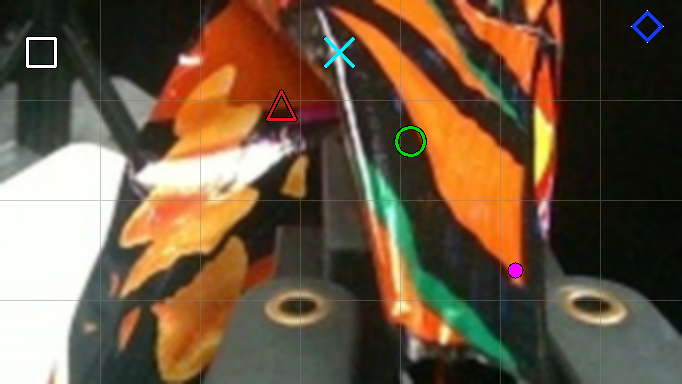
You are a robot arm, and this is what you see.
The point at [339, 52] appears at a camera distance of 3.4 inches.
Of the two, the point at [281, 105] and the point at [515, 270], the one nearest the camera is the point at [515, 270].
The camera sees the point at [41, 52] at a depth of 56.4 inches.
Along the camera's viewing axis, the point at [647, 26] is 44.6 inches out.
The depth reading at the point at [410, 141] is 3.2 inches.
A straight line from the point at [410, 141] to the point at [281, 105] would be 1.4 inches long.
